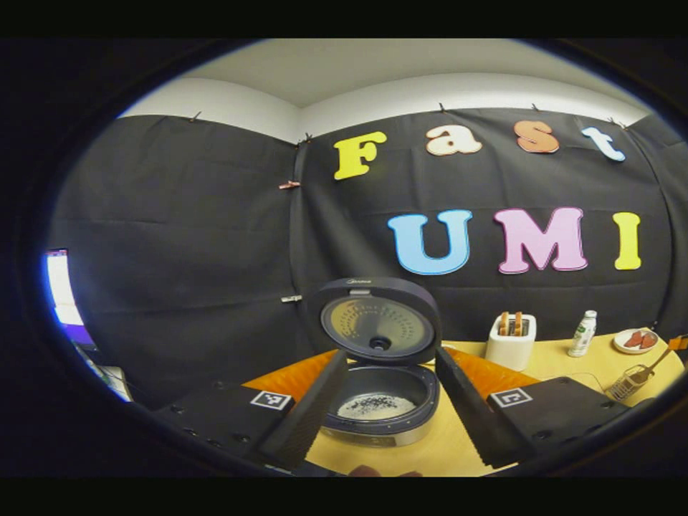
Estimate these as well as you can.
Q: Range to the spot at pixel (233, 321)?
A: 36.4in
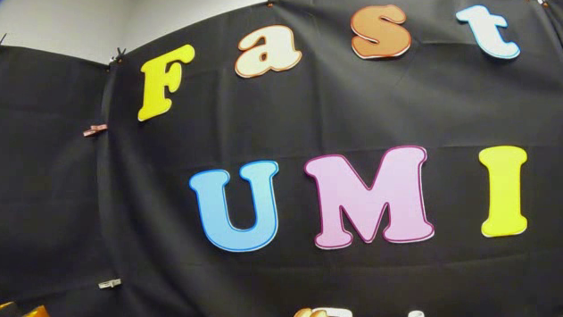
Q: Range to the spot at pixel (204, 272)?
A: 35.8in
